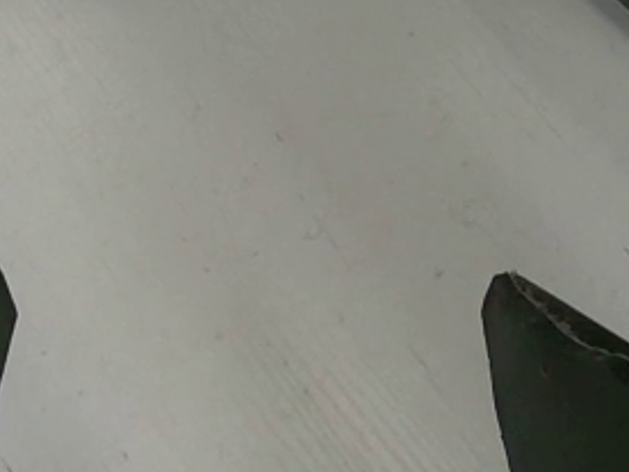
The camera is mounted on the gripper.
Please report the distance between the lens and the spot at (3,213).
320 millimeters.

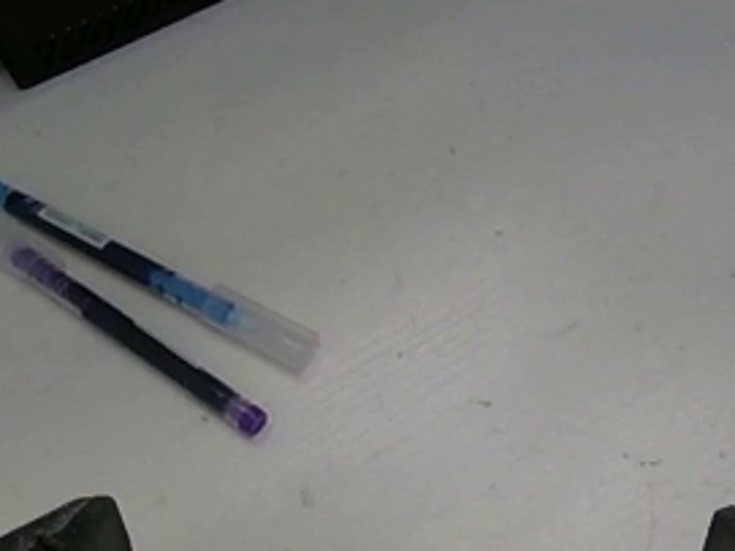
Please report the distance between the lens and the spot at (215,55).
430 millimeters.

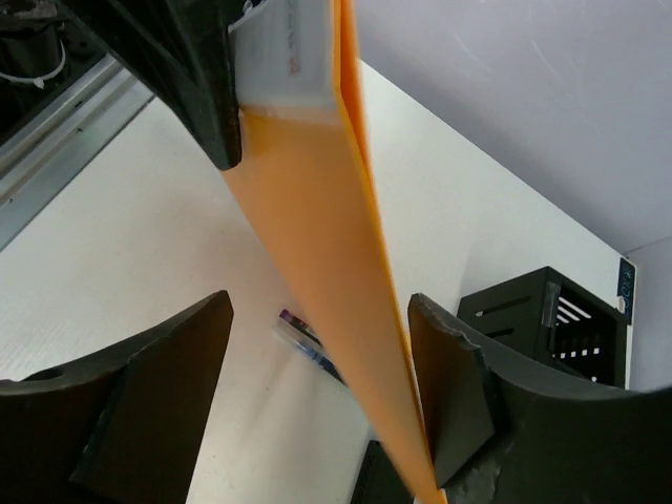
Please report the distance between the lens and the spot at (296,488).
356 millimeters.

